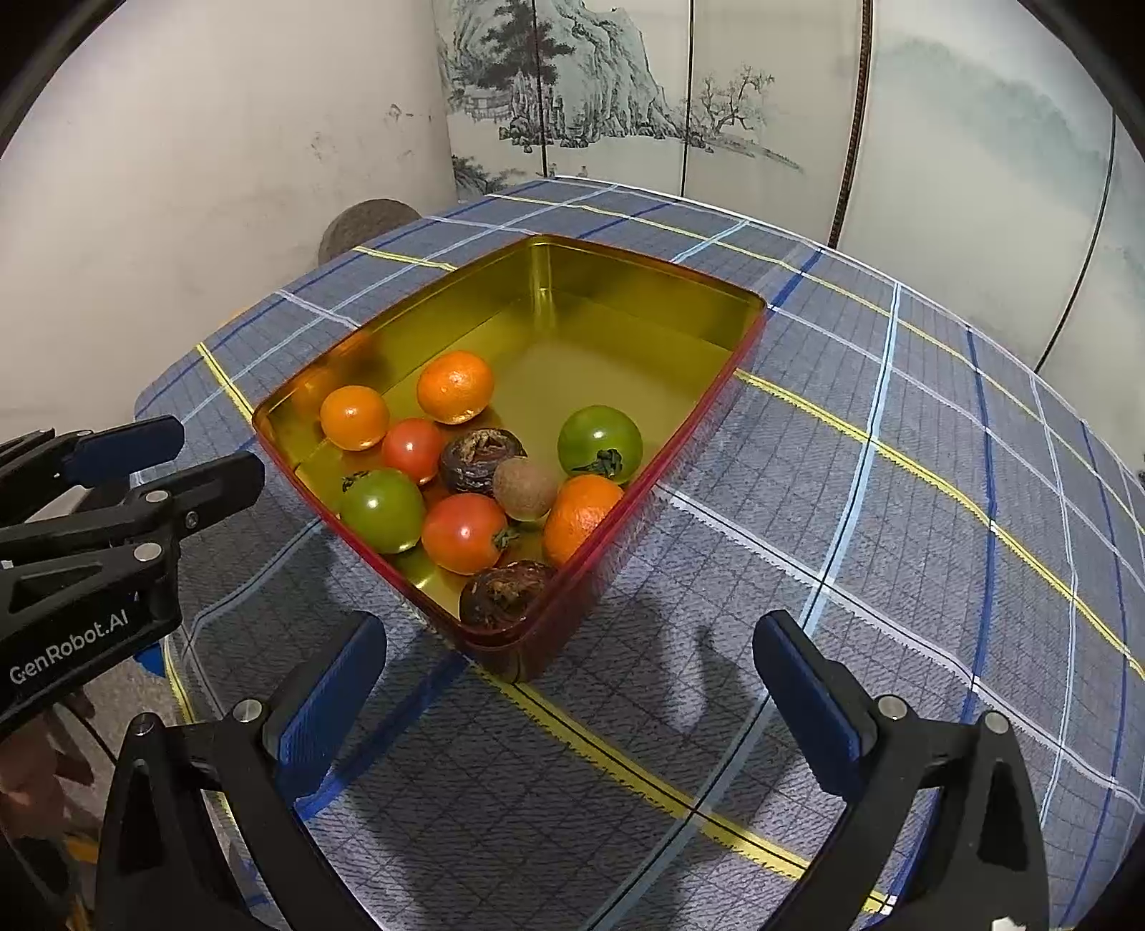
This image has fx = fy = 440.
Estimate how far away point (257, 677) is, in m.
0.142
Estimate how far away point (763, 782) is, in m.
0.120
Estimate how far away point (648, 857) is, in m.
0.107
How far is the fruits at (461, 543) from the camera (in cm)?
16.8
